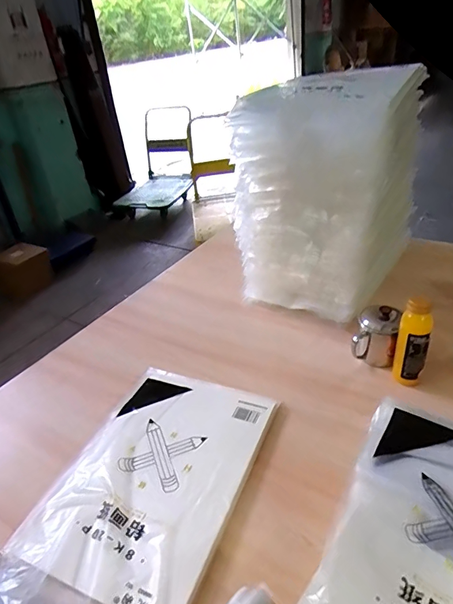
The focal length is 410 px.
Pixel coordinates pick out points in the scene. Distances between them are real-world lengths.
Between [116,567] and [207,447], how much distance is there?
208 mm

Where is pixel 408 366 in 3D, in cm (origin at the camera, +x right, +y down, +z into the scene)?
(31.9, 11.4, 72.7)

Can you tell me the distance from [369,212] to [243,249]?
11.83 inches

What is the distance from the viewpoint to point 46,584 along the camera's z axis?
514 millimetres

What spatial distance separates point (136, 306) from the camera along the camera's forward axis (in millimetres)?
1021

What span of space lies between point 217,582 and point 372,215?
635mm

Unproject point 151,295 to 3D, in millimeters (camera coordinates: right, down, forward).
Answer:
(-188, -17, 1044)

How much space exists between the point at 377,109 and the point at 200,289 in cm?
56.2

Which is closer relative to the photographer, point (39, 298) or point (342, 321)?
point (342, 321)

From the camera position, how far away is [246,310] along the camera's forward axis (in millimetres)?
1001

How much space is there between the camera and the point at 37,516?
1.967 feet

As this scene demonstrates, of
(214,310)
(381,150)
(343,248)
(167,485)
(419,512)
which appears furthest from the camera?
(214,310)

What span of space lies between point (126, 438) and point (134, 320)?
1.183ft

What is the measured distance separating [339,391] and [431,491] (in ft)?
0.821

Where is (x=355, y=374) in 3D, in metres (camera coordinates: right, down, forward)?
(0.253, 0.142, 0.815)

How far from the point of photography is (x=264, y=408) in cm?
72.5

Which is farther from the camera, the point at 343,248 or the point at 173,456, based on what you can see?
the point at 343,248

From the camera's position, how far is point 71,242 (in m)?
2.497

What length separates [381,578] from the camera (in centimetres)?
46.0

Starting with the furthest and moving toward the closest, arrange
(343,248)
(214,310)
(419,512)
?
(214,310) → (343,248) → (419,512)

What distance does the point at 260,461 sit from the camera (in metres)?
0.648

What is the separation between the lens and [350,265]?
0.845 meters

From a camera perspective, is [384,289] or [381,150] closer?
[381,150]
